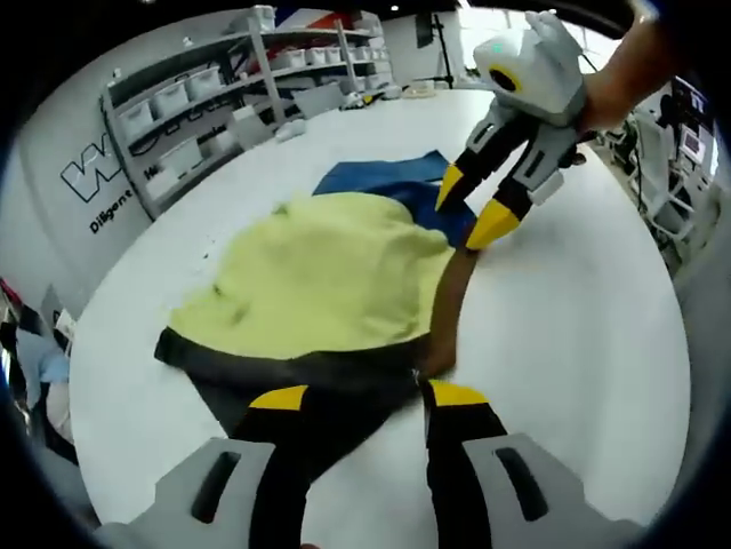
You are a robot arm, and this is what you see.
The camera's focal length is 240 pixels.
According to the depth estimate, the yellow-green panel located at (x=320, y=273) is 185mm from the camera.
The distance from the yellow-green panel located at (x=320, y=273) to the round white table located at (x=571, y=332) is 195mm.
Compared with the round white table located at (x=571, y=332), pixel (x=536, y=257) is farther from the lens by 53mm.
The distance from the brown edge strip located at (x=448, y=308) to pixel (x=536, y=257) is 100mm.
